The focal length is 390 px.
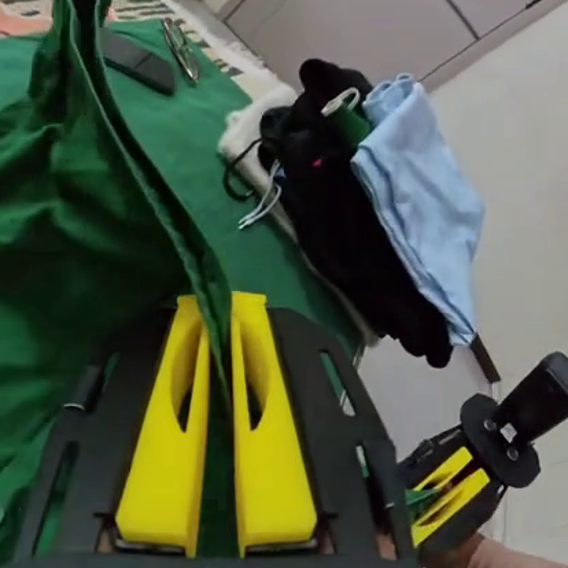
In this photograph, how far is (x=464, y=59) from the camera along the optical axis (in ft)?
5.806

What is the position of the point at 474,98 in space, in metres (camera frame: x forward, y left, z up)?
(1.860, -1.059, 1.004)

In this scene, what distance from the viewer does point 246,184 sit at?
63.6 cm

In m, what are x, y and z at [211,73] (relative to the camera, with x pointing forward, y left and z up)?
(0.721, 0.137, 0.436)

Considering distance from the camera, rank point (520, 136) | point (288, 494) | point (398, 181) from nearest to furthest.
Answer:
point (288, 494)
point (398, 181)
point (520, 136)

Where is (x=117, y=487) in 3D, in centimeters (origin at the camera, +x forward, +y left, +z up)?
(6.2, 3.1, -3.9)

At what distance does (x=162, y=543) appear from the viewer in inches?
2.22

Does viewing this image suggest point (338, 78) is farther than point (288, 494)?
Yes

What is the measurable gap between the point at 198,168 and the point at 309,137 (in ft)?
0.580

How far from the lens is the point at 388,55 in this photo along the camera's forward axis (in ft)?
6.206

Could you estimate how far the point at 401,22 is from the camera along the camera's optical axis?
5.788 feet

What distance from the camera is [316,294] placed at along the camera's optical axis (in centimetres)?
65.2

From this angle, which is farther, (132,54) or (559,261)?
(559,261)

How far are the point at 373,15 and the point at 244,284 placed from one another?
78.12 inches

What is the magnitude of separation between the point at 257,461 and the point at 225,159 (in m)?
0.613

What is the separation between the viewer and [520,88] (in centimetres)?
172.4

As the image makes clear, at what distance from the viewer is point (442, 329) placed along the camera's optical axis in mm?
586

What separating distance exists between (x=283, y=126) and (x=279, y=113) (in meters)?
0.051

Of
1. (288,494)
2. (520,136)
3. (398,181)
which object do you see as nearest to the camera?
(288,494)

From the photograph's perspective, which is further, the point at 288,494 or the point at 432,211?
the point at 432,211

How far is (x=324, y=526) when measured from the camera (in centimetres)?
6.4

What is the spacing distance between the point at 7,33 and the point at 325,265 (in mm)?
610

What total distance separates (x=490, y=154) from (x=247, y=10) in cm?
159.6
